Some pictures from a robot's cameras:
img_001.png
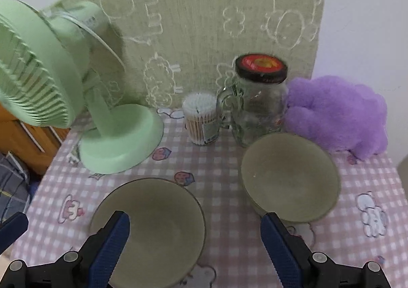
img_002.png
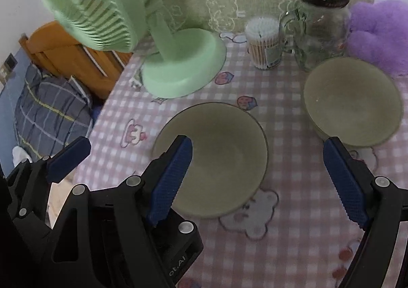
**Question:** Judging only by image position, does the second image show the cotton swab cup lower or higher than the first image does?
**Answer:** higher

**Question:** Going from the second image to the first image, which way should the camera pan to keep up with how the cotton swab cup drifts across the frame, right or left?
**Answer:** left

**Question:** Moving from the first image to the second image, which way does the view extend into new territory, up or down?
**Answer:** down

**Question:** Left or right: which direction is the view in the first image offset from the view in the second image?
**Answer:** right

